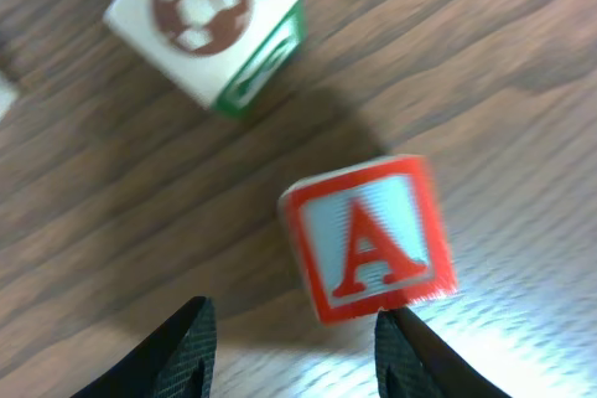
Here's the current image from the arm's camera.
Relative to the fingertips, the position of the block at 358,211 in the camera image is higher.
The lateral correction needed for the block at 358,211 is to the right.
